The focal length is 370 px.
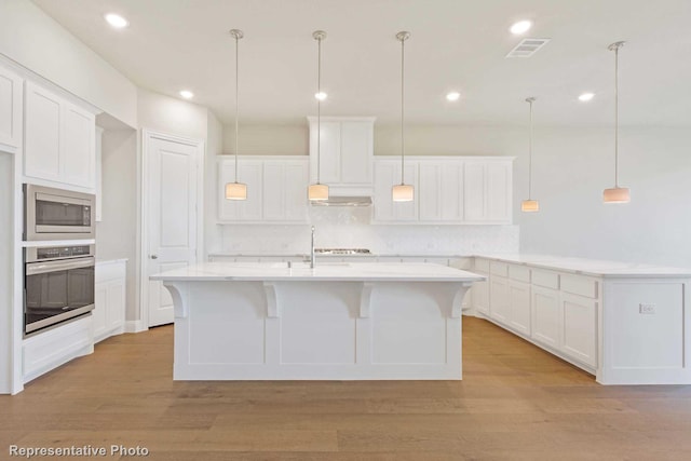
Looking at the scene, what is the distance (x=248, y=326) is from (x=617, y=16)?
3935 millimetres

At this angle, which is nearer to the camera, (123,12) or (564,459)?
(564,459)

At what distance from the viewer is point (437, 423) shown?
2.39 metres

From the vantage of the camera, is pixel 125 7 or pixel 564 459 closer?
pixel 564 459

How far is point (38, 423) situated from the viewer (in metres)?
2.37

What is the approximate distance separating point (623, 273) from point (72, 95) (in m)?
5.02

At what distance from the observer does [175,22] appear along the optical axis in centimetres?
314

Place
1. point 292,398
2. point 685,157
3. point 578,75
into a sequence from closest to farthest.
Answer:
point 292,398 → point 578,75 → point 685,157

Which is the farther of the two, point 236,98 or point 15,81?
point 236,98

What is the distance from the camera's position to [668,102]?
195 inches

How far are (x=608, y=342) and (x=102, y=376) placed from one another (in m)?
4.23

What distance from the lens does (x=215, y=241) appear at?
223 inches

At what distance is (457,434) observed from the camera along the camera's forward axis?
2.27 metres

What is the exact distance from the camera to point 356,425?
236cm

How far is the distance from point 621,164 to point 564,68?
314 cm

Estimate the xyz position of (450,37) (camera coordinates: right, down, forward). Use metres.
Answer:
(0.96, -1.76, 3.35)

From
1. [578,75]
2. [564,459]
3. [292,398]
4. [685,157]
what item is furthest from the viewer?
[685,157]

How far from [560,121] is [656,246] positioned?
2685 millimetres

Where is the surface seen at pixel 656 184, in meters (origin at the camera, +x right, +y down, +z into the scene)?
(5.18, -0.77, 6.12)

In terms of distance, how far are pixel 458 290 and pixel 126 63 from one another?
404 cm

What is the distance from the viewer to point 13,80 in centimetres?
276

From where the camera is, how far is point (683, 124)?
19.5ft

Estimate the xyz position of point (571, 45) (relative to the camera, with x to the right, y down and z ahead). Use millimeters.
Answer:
(2140, -1747, 3482)
